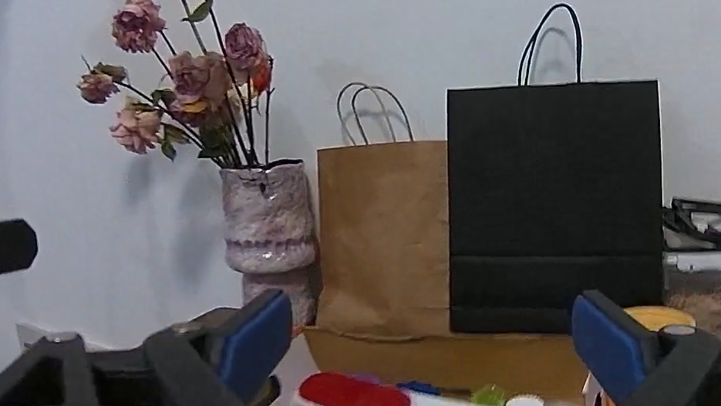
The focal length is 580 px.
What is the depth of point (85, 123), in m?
1.02
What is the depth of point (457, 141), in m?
0.69
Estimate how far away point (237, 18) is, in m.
0.89
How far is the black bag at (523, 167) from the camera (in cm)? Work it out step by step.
True size ≈ 25.1 cm
Opposite edges: (448, 169), (661, 166)
Size in the image = sqrt((661 - 448)^2 + (169 - 166)^2) = 213 px
Depth = focal length * true size / size in the image = 580 * 25.1 / 213 = 68.3 cm
